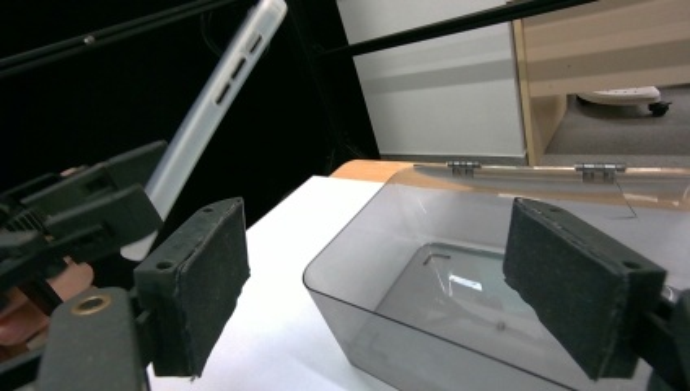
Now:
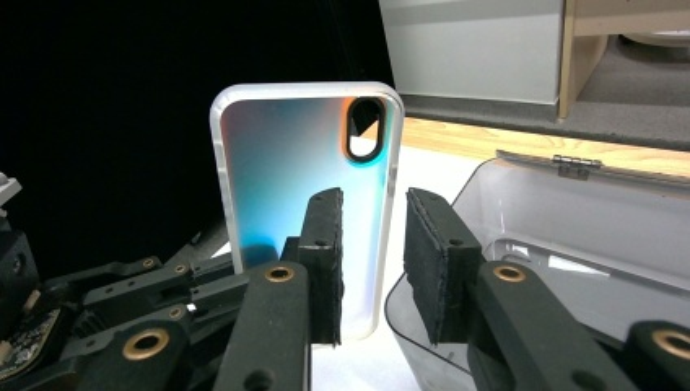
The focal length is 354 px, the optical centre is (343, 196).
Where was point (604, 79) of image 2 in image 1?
[568, 134]
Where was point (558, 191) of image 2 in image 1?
[458, 191]
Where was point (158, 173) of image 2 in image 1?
hidden
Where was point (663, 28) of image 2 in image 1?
[602, 88]
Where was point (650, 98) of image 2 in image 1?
[609, 149]
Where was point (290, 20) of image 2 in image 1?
[279, 92]
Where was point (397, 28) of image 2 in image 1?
[376, 96]
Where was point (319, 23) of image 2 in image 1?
[305, 94]
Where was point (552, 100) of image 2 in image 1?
[521, 152]
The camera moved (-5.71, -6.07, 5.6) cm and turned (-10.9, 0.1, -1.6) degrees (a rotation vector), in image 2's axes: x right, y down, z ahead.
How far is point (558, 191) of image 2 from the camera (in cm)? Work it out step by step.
Match in image 1: (458, 191)
Lens distortion: small
Without the rotation = (458, 191) rotated by (10.9, -0.1, 1.6) degrees = (461, 126)
Disparity in x = 461 - 558 = -97 px
Pixels from centre = 461 - 343 = 118 px
Depth = (focal length * move right - pixels from centre * move ahead) / disparity = (354 * (-5.71) - 118 * 5.6) / (-97) = (-2021.34 - 660.8) / (-97) = -2682.14 / (-97) = 27.7 cm
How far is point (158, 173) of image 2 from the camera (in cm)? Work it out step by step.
Match in image 1: hidden, so can't triangulate
Estimated depth ~ 114.8 cm
